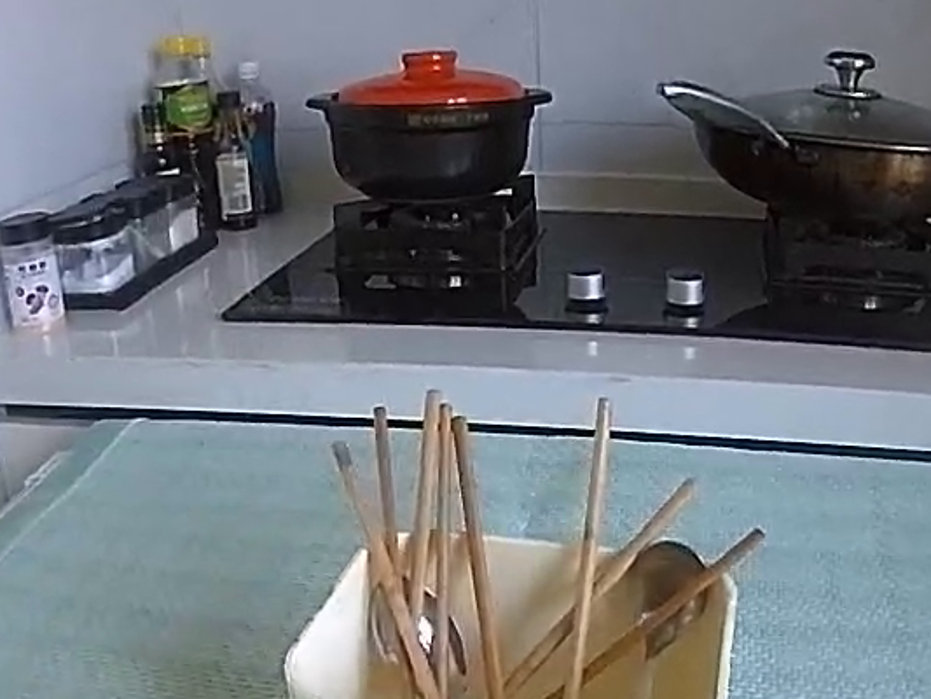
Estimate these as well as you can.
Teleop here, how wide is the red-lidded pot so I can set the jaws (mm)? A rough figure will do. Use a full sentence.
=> The red-lidded pot is roughly 203 millimeters across.
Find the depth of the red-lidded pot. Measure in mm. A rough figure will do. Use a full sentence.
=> Looking through the camera, the red-lidded pot is about 989 millimeters away.
